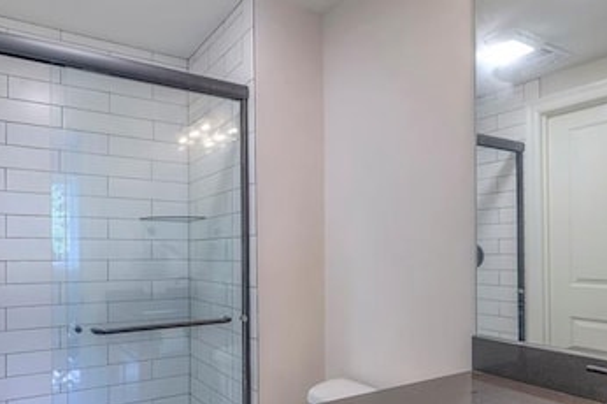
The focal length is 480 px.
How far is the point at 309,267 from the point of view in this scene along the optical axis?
2.02 meters

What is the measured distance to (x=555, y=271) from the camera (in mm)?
1215

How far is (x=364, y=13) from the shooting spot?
191 centimetres

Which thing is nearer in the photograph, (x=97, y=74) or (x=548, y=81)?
(x=548, y=81)

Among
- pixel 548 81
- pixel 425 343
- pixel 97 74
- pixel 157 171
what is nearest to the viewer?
pixel 548 81

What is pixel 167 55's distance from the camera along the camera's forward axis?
8.96 feet

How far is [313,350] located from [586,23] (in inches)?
58.9

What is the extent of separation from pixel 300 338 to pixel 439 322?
68cm

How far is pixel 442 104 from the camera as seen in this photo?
154 cm

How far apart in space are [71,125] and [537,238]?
1795 millimetres

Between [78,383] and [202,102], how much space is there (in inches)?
51.5

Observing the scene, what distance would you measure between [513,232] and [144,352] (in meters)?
1.63

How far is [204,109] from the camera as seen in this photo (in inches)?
87.3

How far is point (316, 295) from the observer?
2025 mm

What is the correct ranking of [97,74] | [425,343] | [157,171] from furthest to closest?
[157,171]
[97,74]
[425,343]

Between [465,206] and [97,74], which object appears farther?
[97,74]

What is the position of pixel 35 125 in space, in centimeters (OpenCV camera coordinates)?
(-121, -33, 235)

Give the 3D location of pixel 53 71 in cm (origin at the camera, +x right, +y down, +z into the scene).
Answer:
(-101, -52, 212)

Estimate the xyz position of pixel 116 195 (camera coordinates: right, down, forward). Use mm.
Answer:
(-776, -15, 2103)

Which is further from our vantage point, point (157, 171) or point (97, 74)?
point (157, 171)

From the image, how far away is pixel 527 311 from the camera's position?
125 cm

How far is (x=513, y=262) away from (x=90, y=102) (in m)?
1.72

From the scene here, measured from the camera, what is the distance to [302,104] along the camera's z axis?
6.81ft
